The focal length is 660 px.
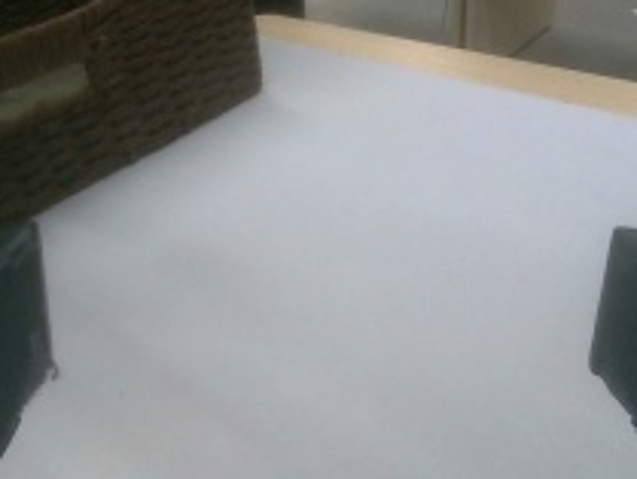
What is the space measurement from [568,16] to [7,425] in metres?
2.544

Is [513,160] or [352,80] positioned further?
[352,80]

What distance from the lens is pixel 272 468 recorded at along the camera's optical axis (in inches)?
10.43

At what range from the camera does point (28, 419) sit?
0.290 meters

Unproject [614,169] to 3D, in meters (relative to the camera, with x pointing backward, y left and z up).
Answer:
(-0.413, -0.176, 0.043)

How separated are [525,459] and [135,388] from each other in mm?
167

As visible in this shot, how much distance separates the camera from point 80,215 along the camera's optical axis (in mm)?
415

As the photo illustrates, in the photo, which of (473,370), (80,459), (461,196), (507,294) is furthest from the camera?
(461,196)

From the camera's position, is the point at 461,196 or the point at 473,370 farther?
the point at 461,196

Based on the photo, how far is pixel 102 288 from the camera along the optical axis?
357 millimetres

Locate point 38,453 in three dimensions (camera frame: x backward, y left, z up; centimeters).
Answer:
(-27.5, 12.0, -9.1)

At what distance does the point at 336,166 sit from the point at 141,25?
159 millimetres

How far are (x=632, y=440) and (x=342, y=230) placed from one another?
0.178 m

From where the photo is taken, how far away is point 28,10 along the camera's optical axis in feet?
1.992

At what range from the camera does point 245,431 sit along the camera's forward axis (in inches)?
10.99

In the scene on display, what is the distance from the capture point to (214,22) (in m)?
0.471

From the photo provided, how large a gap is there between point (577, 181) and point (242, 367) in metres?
0.232

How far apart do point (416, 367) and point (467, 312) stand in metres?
0.043

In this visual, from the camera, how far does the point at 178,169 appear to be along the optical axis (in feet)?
1.481

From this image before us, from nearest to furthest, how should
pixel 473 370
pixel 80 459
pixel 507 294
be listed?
pixel 80 459 → pixel 473 370 → pixel 507 294

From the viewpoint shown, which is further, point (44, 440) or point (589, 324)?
point (589, 324)

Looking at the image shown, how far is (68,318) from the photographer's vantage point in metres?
0.340

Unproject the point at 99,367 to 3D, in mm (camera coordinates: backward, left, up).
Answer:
(-312, 106, -61)
